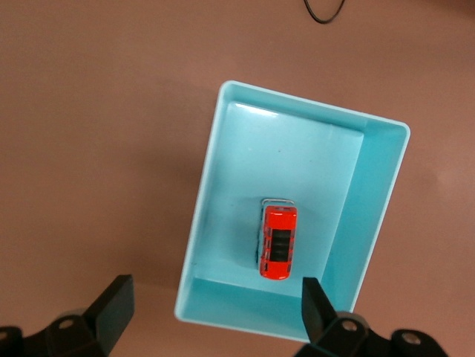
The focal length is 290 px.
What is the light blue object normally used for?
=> Holding or storing things
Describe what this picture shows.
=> A small red toy car sits inside a light blue plastic bin on a plain brownish surface, with two black gripper fingers at the bottom edge.
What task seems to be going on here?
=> Picking up or placing a toy car
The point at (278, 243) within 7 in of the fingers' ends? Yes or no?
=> No
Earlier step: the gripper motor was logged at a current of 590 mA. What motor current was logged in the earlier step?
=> The logged gripper motor current was 590 mA.
